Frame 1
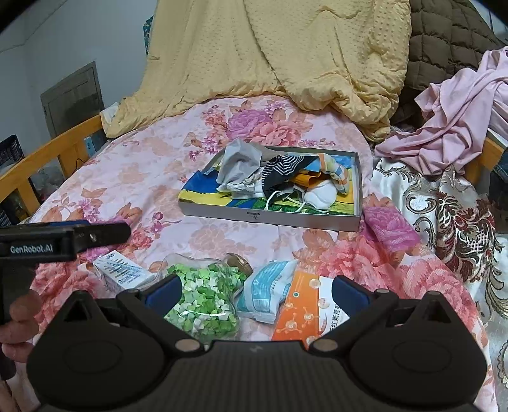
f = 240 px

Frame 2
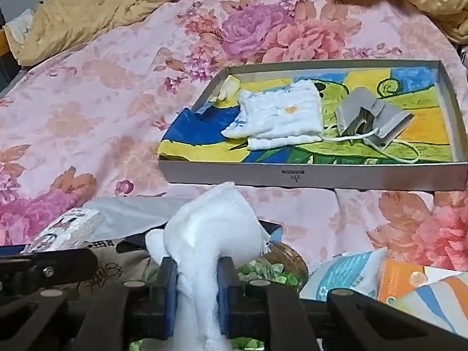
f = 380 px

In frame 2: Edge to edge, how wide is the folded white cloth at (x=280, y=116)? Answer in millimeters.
roughly 126 mm
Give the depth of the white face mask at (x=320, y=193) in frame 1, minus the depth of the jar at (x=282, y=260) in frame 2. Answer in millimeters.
157 mm
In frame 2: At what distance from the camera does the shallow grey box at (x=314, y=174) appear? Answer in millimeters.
roughly 382 mm
